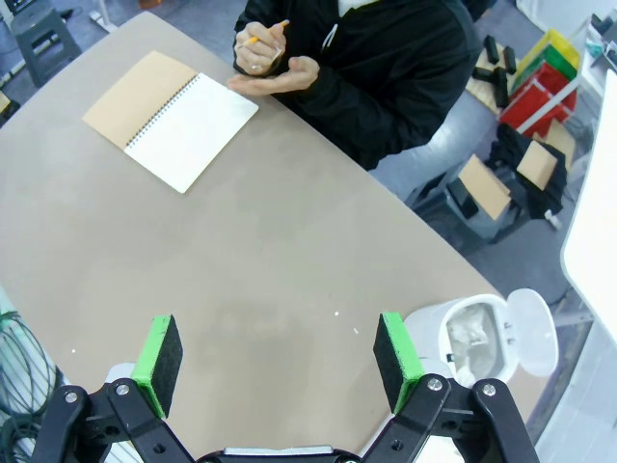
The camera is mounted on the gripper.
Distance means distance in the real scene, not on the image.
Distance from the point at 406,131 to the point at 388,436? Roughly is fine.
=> 595mm
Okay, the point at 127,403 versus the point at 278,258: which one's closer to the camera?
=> the point at 127,403
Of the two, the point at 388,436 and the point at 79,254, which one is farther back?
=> the point at 79,254
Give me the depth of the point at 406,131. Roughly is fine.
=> 596mm
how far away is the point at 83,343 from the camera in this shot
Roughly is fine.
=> 446mm
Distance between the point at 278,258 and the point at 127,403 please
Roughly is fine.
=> 451mm
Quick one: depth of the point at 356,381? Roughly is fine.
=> 498mm
